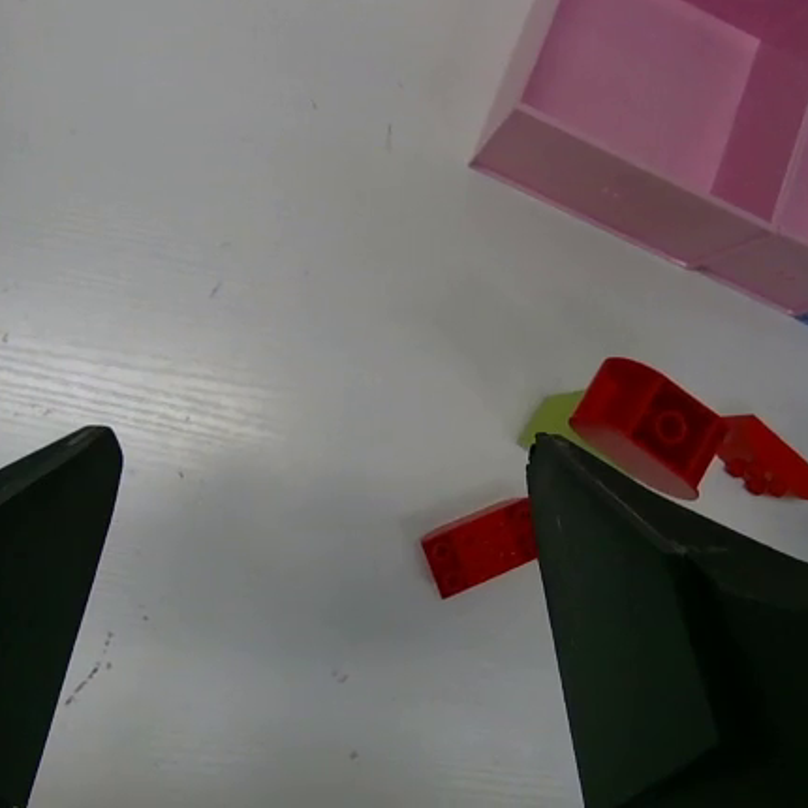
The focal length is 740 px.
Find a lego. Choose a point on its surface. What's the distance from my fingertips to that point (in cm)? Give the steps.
Where the fingertips would meet: at (313, 446), depth ≈ 14.9 cm
Lego: at (487, 543), depth ≈ 38.1 cm
Ahead = object depth − fingertip depth = 38.1 − 14.9 = 23.2 cm
Right of the fingertips ≈ 8.0 cm
Down from the fingertips ≈ 7.6 cm
Distance = √(ahead² + right² + down²) = √(23.2² + 8.0² + 7.6²) = 25.7 cm
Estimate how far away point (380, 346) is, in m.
0.405
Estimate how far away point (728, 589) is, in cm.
7.1
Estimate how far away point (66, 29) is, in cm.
40.1
